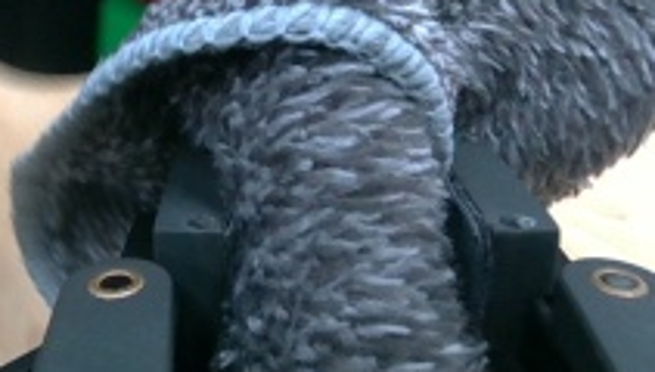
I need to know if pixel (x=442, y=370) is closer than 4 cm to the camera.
No
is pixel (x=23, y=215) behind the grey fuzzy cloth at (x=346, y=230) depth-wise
Yes
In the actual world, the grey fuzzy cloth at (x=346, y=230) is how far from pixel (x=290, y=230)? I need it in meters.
0.006 m
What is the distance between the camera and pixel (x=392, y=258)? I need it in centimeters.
7.3 cm
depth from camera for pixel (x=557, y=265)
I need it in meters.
0.076 m
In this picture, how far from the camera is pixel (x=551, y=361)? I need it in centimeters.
7.5 cm
